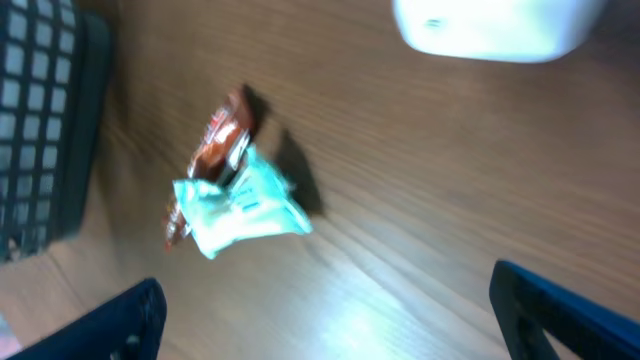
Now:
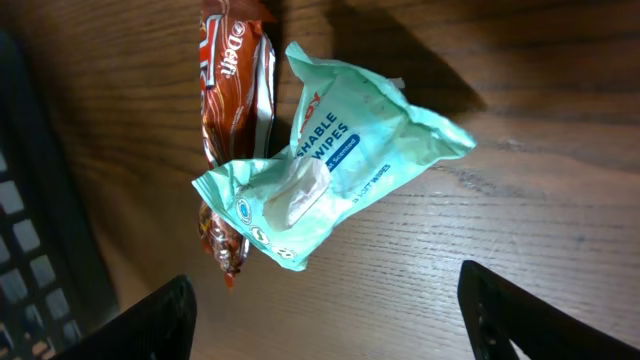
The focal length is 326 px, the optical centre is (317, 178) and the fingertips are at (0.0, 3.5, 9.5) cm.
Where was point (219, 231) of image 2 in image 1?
[176, 215]
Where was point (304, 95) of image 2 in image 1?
[245, 172]
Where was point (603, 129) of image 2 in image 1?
[362, 248]
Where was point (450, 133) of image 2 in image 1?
[301, 221]
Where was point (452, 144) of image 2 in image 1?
[299, 227]
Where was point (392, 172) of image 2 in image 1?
[268, 226]
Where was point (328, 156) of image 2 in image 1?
[243, 206]
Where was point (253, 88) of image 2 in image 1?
[230, 151]
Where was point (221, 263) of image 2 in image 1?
[168, 234]
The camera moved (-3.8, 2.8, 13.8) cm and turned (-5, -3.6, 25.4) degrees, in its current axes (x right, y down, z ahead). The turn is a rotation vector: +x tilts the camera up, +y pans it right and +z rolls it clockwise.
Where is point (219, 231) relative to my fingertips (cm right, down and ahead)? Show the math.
In image 1: (176, 215)
Lens distortion: small
With the camera's turn undone = (176, 215) rotated by (5, 3.6, -25.4) degrees = (223, 237)
Parallax in y = 237 − 231 = 6 px, too small to triangulate
Depth ≈ 19.3 cm
Right of the camera = (x − centre x) × depth / focal length = (219 − 317) × 19.3 / 326 = -5.8 cm
Down from the camera = (y − centre y) × depth / focal length = (231 − 178) × 19.3 / 326 = 3.1 cm
From the fingertips = (right, down, depth) − fingertips = (-5.8, 3.1, 19.3) − (0.0, 3.5, 9.5) = (-5.8, -0.4, 9.8) cm
Would closing now pinch that exact spot? no
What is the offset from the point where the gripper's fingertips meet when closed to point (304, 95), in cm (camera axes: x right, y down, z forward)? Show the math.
In image 1: (245, 172)
Lens distortion: small
With the camera's turn undone = (245, 172) rotated by (5, 3.6, -25.4) degrees = (264, 171)
Parallax in y = 171 − 95 = 76 px
Pixels from centre = 171 − 178 = -7 px
Depth = (focal length × move down − pixels from centre × move ahead) / parallax = (326 × 2.8 − (-7) × 13.8) / 76 = (912.8 − (-96.6)) / 76 = 1009.4 / 76 = 13.3 cm
Right of the camera = (x − centre x) × depth / focal length = (304 − 317) × 13.3 / 326 = -0.5 cm
Down from the camera = (y − centre y) × depth / focal length = (95 − 178) × 13.3 / 326 = -3.4 cm
From the fingertips = (right, down, depth) − fingertips = (-0.5, -3.4, 13.3) − (0.0, 3.5, 9.5) = (-0.5, -6.9, 3.8) cm
Would closing now pinch that exact spot? no
